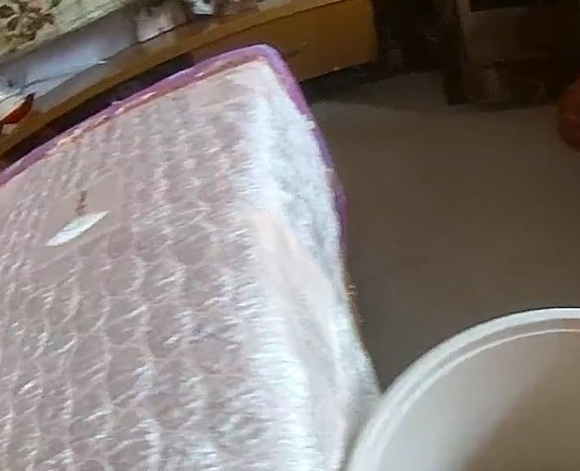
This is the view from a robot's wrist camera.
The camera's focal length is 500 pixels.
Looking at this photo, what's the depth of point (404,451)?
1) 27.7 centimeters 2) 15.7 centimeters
1
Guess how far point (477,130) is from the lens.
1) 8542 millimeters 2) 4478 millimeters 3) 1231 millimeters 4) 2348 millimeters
3
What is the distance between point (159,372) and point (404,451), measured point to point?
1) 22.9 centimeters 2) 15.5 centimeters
2
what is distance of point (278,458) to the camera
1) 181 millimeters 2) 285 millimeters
1
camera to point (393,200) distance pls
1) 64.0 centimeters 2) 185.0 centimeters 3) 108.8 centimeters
3
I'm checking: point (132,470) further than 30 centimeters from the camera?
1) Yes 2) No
2
